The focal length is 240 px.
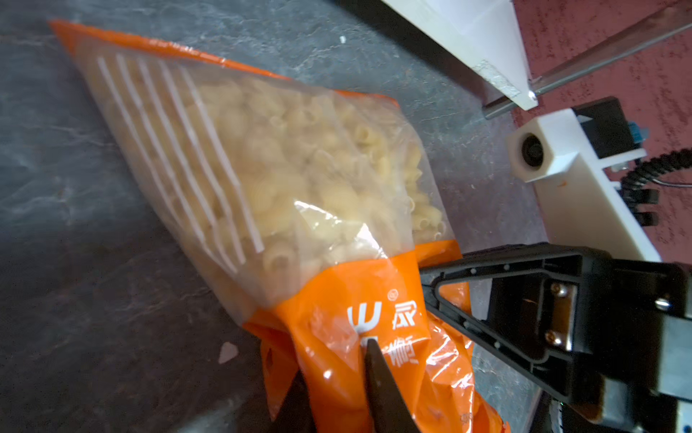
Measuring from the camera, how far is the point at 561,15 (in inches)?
18.46

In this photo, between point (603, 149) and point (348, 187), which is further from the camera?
point (603, 149)

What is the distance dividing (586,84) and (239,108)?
0.652m

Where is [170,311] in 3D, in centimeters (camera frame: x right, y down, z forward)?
(-7.9, 4.1, 11.0)

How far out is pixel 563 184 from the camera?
0.144 m

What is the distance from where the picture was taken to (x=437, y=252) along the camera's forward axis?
0.140 meters

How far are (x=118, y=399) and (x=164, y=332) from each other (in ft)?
0.081

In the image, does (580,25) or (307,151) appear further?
(580,25)

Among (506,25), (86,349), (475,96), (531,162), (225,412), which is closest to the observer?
(86,349)

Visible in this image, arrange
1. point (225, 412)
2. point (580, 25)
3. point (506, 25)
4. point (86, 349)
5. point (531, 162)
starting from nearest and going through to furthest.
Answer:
1. point (86, 349)
2. point (225, 412)
3. point (531, 162)
4. point (506, 25)
5. point (580, 25)

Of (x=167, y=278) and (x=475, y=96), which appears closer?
(x=167, y=278)

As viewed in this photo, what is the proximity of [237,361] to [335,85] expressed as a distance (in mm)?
193

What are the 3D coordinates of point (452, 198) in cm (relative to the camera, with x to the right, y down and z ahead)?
(12.8, -1.8, 28.8)

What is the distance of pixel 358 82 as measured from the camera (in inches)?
8.74

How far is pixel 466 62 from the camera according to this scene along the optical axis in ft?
0.829

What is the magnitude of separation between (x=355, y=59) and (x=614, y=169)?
19.9 centimetres

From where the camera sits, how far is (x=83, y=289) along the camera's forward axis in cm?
9.5

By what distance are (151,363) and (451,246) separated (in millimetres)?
157

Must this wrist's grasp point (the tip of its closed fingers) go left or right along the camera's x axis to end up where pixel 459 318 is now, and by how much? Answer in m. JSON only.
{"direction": "right", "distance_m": 0.063}

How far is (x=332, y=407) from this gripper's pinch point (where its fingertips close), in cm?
2.8

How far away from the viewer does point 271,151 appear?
8.8 cm

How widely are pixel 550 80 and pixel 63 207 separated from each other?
0.498m

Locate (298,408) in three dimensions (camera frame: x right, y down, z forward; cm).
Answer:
(-1.2, 4.8, 6.4)

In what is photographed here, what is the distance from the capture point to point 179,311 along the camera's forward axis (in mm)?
112

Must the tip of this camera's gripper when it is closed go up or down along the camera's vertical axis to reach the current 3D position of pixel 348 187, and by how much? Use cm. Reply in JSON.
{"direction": "up", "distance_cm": 6.1}

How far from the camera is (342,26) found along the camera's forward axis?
8.75 inches

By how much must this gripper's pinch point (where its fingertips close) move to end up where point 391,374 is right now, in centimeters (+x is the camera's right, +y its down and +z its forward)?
(1.6, -0.4, -1.8)
